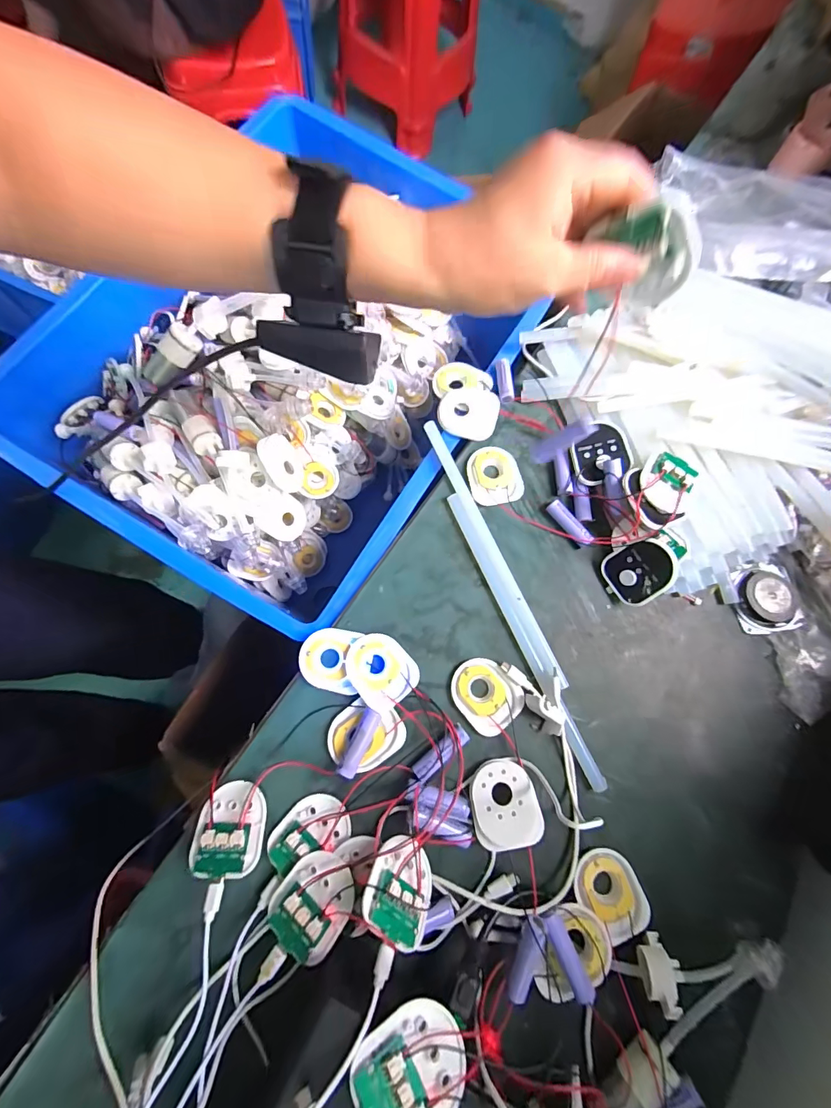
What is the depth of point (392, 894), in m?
0.276
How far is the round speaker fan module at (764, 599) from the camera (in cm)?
38.6
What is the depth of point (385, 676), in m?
0.340
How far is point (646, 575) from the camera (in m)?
0.361
